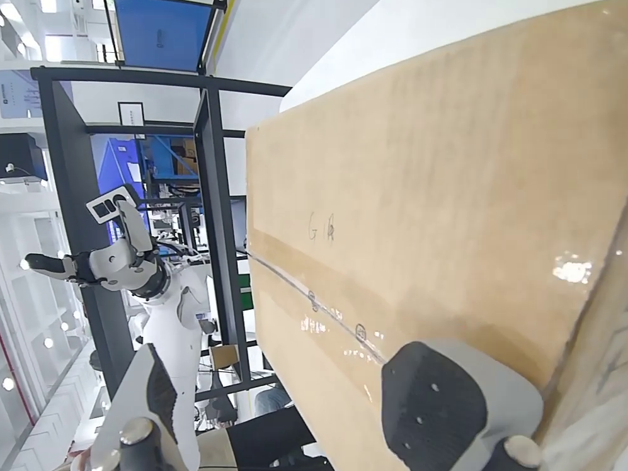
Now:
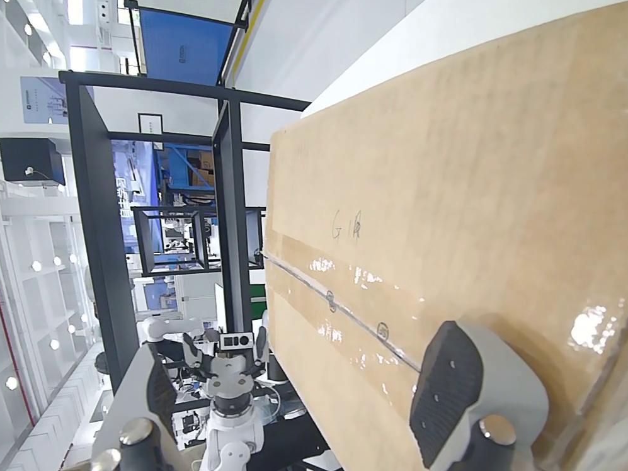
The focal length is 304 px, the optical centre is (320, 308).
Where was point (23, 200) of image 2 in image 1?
[6, 197]
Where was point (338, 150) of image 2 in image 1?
[309, 148]
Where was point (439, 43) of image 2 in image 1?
[416, 26]
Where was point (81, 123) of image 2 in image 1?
[57, 122]
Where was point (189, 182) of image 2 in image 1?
[175, 172]
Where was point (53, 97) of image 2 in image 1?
[29, 89]
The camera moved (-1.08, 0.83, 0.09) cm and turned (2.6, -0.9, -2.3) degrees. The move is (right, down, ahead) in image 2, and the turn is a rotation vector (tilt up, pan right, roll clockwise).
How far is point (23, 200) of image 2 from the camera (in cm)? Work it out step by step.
Same point in image 1: (6, 197)
Lens distortion: too large to triangulate
Estimated depth ≈ 378.7 cm
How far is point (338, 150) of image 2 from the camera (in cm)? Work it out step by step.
Same point in image 1: (309, 148)
Lens distortion: small
With the camera's turn undone = (309, 148) rotated by (-2.6, 0.9, 2.3) degrees = (320, 165)
Disparity in x = 320 − 338 = -18 px
Pixels from centre = 320 − 320 = 0 px
Depth = (focal length × move right − pixels from centre × move ahead) / disparity = (304 × (-1.08) − 0 × 0.09) / (-18) = (-328.32 − 0) / (-18) = -328.32 / (-18) = 18.2 cm
